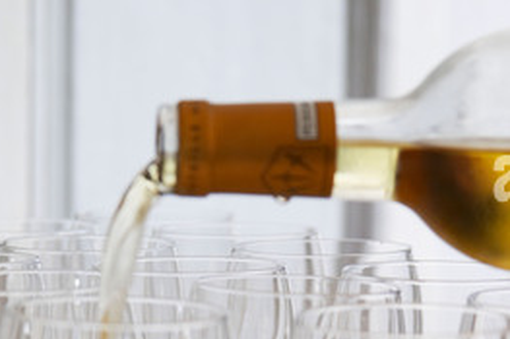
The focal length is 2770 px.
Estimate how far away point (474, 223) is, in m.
0.954
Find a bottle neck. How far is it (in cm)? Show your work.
Location: (247, 150)
Edges: (158, 148), (336, 148)
Apparent span = 336 − 158 = 178 px
Actual span ≈ 5.4 cm
Distance from the camera = focal length × actual span ÷ apparent span = 2770 × 5.4 ÷ 178 = 84.0 cm
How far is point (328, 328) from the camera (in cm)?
81.2
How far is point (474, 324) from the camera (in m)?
0.812
